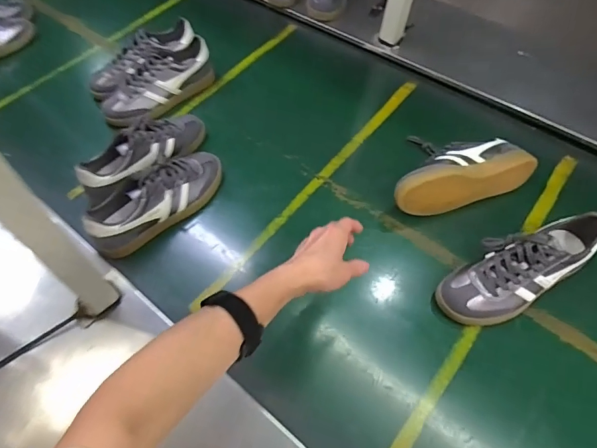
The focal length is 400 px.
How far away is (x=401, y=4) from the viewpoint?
890 mm

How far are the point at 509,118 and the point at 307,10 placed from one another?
0.559 m

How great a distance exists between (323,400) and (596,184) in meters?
0.661

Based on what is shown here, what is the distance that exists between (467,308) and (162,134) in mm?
595

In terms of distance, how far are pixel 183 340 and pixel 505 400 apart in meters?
0.487

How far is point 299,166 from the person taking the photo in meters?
0.785

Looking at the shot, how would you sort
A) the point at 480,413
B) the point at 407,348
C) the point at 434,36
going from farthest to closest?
the point at 434,36, the point at 407,348, the point at 480,413

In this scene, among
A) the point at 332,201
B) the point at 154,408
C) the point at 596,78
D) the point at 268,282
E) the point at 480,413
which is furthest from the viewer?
the point at 596,78

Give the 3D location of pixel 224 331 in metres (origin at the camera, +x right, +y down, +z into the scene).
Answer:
(-0.066, 0.095, 0.345)

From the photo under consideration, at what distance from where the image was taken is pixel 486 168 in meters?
0.719

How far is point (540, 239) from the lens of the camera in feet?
2.071

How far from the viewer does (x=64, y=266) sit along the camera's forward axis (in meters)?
0.467

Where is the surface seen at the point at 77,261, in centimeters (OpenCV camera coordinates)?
(-28.2, 4.8, 48.1)

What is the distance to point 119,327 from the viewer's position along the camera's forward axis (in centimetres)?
59.0

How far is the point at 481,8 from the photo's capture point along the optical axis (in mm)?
2409

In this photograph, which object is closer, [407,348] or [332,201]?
[407,348]

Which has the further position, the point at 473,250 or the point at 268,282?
the point at 473,250

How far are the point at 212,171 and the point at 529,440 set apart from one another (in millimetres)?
631

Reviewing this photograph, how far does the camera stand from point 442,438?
55.6 centimetres

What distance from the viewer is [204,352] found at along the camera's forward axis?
32.8 centimetres

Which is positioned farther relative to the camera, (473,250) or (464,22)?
(464,22)

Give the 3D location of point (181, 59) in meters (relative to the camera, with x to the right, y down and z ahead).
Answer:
(-0.256, -0.358, 0.844)

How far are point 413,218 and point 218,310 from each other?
0.504m
